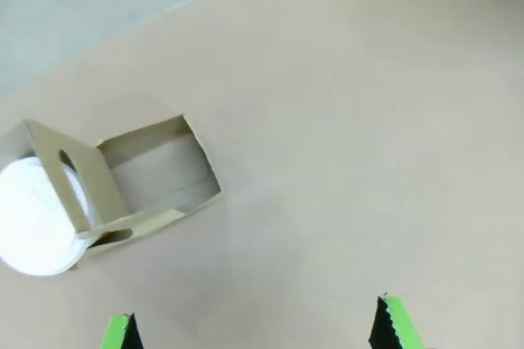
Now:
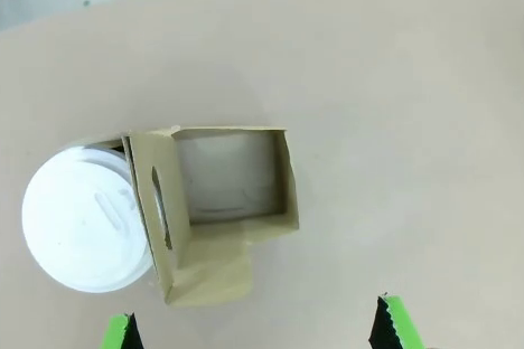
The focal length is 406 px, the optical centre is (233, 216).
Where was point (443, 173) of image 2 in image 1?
[359, 117]
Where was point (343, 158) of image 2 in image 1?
[260, 134]
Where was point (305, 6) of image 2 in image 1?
[192, 26]
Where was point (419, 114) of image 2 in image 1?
[316, 76]
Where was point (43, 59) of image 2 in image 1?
[3, 135]
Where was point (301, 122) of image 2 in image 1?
[215, 117]
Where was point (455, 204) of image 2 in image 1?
[380, 140]
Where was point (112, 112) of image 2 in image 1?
hidden
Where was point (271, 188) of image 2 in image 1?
[207, 179]
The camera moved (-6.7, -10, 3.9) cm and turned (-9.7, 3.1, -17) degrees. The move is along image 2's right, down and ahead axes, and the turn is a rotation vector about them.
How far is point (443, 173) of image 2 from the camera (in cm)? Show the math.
In image 1: (359, 117)
Lens distortion: too large to triangulate
Depth by eye ≈ 40.2 cm
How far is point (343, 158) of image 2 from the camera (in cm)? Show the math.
In image 1: (260, 134)
Lens distortion: small
Without the rotation = (260, 134) rotated by (9.7, -3.1, 17) degrees = (273, 70)
Disparity in y = 70 - 158 = -88 px
Pixels from centre = 70 - 216 = -146 px
Depth = (focal length · move down - pixels from centre · move ahead) / disparity = (406 · (-10) - (-146) · 3.9) / (-88) = (-4060 - (-569.4)) / (-88) = -3490.6 / (-88) = 39.7 cm
